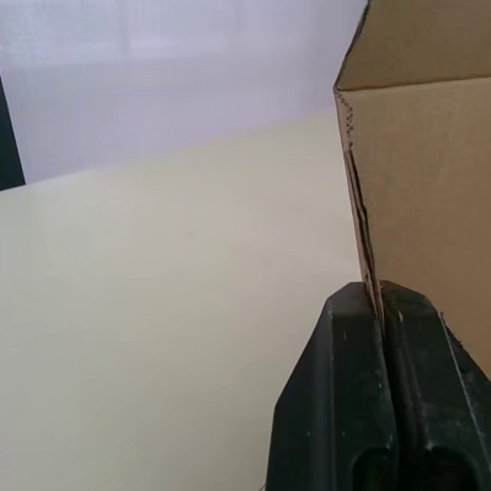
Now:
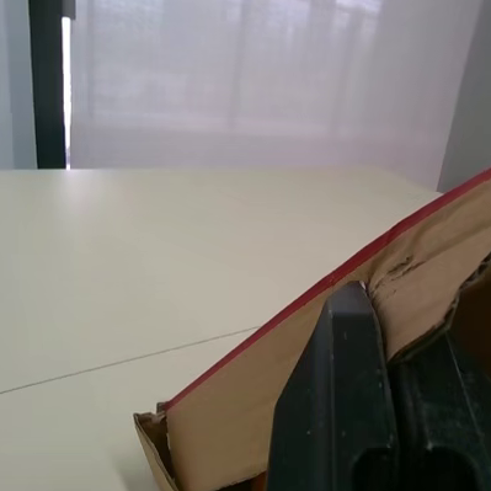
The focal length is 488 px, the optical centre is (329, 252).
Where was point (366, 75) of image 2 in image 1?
[340, 4]
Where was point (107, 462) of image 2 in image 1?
out of view
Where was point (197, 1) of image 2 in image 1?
out of view
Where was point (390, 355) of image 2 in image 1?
on the gripper
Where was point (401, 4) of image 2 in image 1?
out of view
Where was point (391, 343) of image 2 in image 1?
on the gripper
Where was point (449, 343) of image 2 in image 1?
on the gripper
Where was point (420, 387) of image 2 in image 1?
on the gripper
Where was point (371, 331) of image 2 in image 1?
on the gripper
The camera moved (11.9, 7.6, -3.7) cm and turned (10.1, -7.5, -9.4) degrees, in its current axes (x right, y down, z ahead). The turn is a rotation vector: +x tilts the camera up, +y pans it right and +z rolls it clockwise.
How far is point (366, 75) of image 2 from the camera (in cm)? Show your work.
In image 1: (340, 4)
Lens distortion: small
Corrected for the turn = (340, 4) rotated by (-10.1, 7.5, 9.4) degrees = (433, 111)
Parallax in x = 433 − 366 = 67 px
Pixels from centre = 433 − 329 = 104 px
Depth = (focal length × move right − pixels from centre × move ahead) ÷ parallax = (488 × 11.9 − 104 × (-3.7)) ÷ 67 = (5807.2 − (-384.8)) ÷ 67 = 6192 ÷ 67 = 92.4 cm
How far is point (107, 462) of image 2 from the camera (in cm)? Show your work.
In image 1: out of view, so can't triangulate
Depth ≈ 21.8 cm
